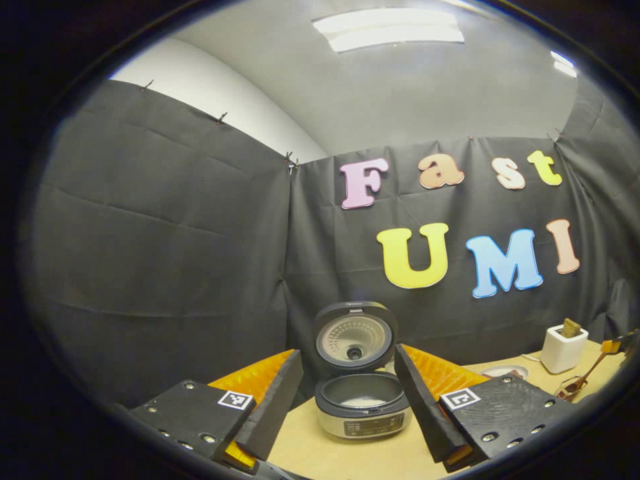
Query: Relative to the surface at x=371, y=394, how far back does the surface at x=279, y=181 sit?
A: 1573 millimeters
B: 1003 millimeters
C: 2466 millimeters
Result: B
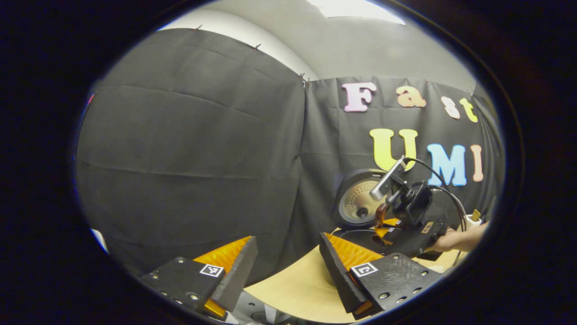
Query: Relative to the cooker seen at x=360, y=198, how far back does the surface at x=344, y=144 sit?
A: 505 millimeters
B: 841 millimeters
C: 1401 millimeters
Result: A
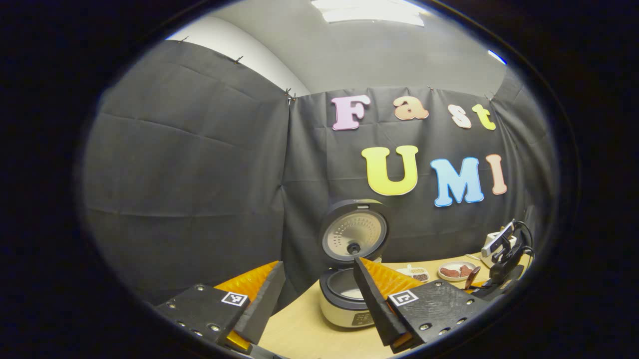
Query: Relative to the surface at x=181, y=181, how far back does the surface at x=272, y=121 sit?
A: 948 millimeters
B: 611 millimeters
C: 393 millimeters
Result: B
